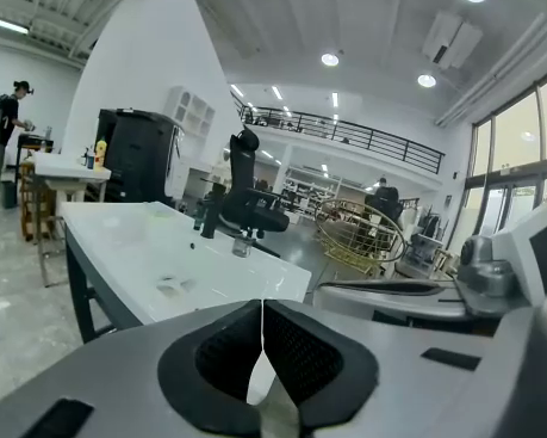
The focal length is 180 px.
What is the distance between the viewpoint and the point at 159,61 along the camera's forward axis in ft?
5.988

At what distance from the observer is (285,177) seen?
245.01 inches

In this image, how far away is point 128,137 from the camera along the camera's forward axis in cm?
124.4

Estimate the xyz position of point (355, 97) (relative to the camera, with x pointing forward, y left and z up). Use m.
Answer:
(5.415, -3.003, 4.304)

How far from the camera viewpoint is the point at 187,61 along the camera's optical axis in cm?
229.1

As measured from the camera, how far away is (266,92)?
6.668 meters

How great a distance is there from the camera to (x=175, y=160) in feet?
5.687

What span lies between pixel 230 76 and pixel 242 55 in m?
1.120

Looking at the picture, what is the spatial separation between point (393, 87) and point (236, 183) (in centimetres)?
672.6

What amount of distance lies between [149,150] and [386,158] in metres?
6.128

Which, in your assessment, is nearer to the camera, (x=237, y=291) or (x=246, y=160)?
(x=237, y=291)

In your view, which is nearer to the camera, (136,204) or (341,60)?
(136,204)

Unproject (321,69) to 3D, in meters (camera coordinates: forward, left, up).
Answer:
(5.156, -1.765, 5.229)

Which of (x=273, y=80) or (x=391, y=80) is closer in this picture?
(x=391, y=80)

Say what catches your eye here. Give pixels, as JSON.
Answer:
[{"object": "table", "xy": [135, 248]}]

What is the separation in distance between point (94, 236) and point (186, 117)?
3199 mm

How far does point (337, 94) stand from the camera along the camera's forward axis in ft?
18.451

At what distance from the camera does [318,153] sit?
592.6 centimetres
